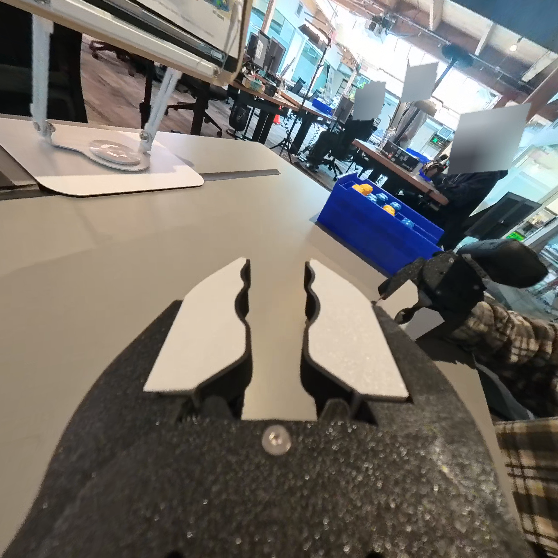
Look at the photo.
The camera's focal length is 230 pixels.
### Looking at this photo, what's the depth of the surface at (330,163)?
4297 millimetres

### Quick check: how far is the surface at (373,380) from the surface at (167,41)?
399 millimetres

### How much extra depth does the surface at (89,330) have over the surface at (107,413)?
122 millimetres

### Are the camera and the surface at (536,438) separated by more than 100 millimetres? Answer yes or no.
Yes

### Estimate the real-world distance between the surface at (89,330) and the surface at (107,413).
160 millimetres

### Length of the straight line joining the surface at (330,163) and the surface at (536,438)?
4665 millimetres

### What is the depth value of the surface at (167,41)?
272 millimetres

